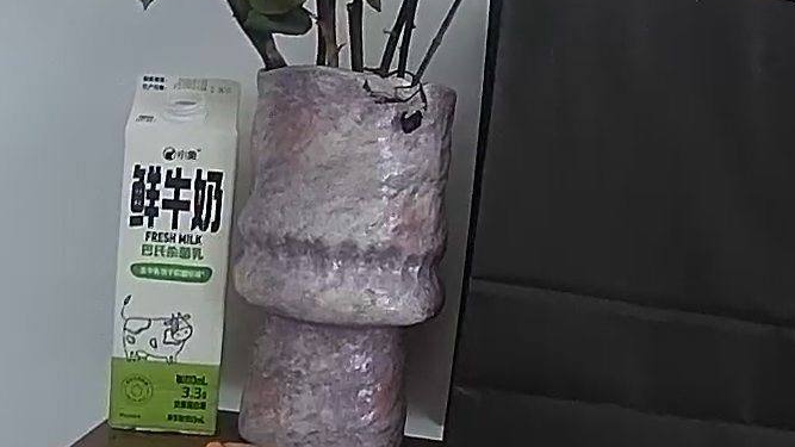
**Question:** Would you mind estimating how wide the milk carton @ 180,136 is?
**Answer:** 6.8 cm

